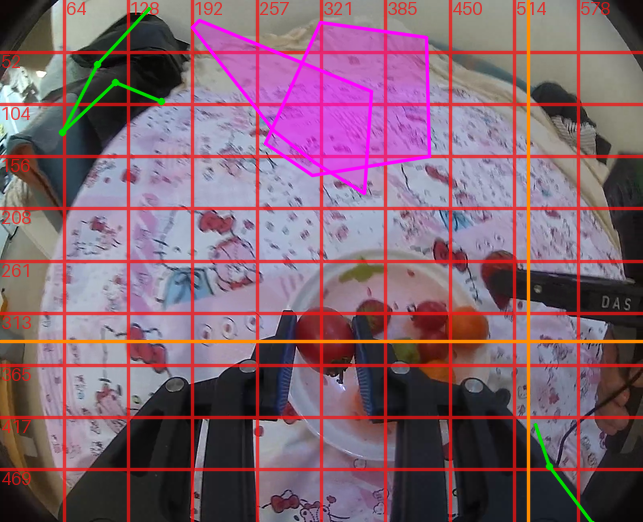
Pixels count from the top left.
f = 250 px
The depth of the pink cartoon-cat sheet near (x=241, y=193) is 29 centimeters.
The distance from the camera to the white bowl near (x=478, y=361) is 19 centimeters.
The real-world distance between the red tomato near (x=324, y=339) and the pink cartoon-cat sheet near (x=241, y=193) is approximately 24 centimeters.
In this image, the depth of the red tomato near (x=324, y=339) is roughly 10 centimeters.
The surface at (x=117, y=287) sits 18 centimeters from the camera.
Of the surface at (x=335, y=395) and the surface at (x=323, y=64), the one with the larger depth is the surface at (x=323, y=64).
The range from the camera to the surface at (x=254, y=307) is 20 centimeters.
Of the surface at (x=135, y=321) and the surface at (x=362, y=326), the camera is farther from the surface at (x=135, y=321).
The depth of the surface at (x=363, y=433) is 16 centimeters.
